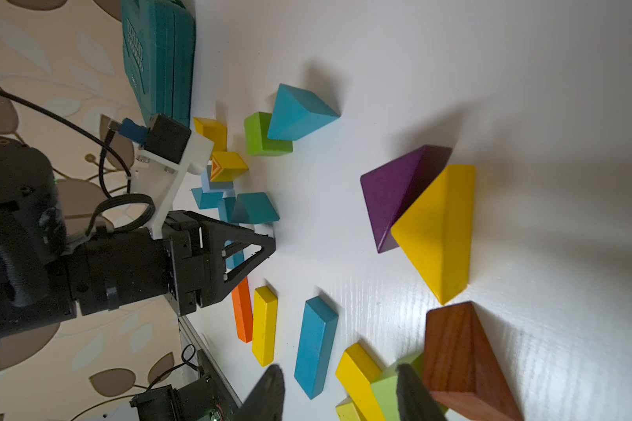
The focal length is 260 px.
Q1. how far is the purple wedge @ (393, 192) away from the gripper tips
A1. 8.0 centimetres.

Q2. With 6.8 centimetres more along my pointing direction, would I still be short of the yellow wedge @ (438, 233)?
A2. No.

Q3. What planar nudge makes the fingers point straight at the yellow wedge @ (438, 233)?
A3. 4.4 centimetres right / 3.6 centimetres up.

